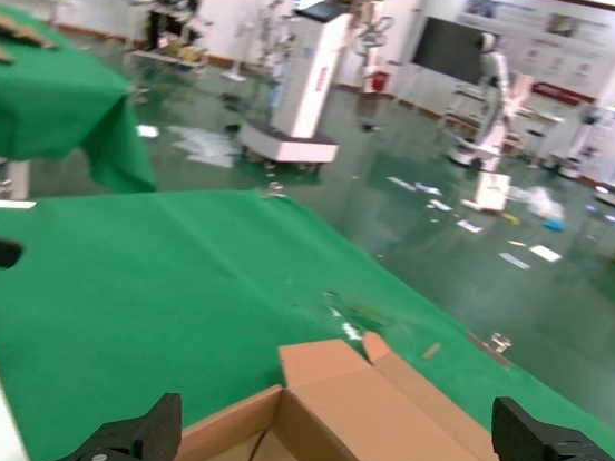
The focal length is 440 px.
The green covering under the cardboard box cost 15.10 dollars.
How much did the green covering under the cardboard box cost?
15.10 dollars
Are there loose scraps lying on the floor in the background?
Yes, several pale scraps are scattered on the floor.
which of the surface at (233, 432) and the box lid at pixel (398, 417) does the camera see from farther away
The box lid at pixel (398, 417).
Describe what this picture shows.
A cardboard box sits on a green surface between two black gripper fingers, with a large room and white machines blurred in the background.
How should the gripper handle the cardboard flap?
Grip it lightly by its edge and move it slowly along its fold so the cardboard doesn't bend or tear.
